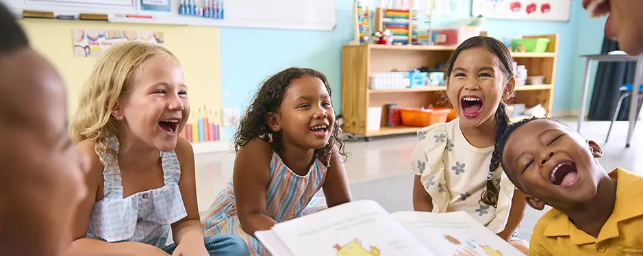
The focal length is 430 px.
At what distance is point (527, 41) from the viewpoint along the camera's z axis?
3.90m

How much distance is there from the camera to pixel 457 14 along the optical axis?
390 cm

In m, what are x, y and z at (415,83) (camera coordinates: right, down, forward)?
(0.75, -0.36, 3.45)

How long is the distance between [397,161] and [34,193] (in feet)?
7.65

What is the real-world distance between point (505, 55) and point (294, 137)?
618mm

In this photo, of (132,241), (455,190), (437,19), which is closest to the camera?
(132,241)

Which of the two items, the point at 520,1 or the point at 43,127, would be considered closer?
the point at 43,127

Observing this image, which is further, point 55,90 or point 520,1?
point 520,1

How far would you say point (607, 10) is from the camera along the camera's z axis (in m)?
0.43

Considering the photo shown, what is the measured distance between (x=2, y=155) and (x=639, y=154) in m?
3.19

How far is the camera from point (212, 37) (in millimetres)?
2787

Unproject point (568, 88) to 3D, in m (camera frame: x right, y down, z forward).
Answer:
(2.72, -0.44, 4.77)

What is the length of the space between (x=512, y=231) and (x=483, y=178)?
164 mm

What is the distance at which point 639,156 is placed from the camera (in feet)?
8.47

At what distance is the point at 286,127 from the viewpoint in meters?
1.17

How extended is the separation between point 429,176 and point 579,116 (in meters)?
2.35

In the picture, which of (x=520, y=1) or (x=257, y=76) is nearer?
(x=257, y=76)

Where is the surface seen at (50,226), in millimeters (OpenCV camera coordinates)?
(-214, 78, 346)

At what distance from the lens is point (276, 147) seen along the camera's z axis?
1.20 m

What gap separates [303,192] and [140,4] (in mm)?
1893

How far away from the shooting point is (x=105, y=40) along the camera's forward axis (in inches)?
98.3

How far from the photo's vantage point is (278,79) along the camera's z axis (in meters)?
1.20

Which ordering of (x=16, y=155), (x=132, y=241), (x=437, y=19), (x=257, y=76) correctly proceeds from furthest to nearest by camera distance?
(x=437, y=19)
(x=257, y=76)
(x=132, y=241)
(x=16, y=155)
